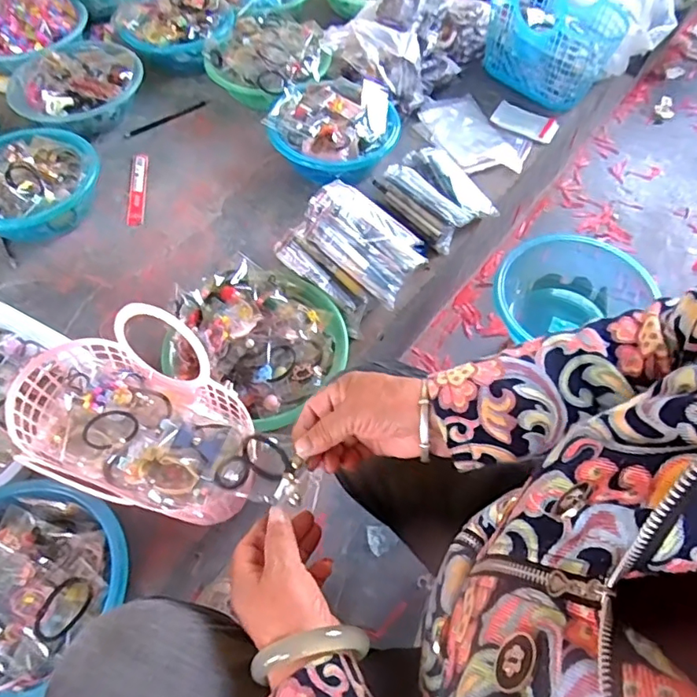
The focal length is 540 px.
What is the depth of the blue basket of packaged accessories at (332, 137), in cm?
96.3
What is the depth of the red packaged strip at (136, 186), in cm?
95.8
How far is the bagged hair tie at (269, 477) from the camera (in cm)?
44.1
